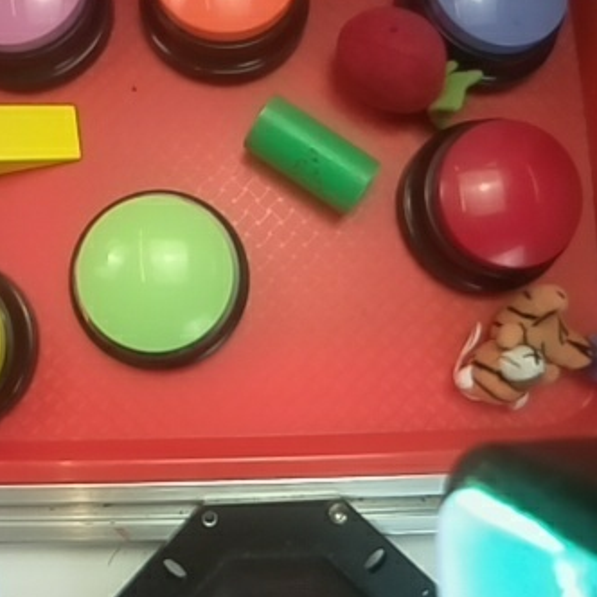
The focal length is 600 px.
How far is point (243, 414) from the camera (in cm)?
29.2
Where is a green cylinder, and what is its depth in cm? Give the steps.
Pixel: (285, 139)
Edge pixels: (256, 118), (366, 190)
Size in pixels = sqrt((366 - 256)^2 + (190 - 118)^2) = 131 px
Actual size ≈ 6.0 cm
Distance from the camera = focal length * actual size / size in pixels = 600 * 6.0 / 131 = 27.5 cm
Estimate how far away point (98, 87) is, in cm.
30.0
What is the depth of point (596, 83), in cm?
29.6
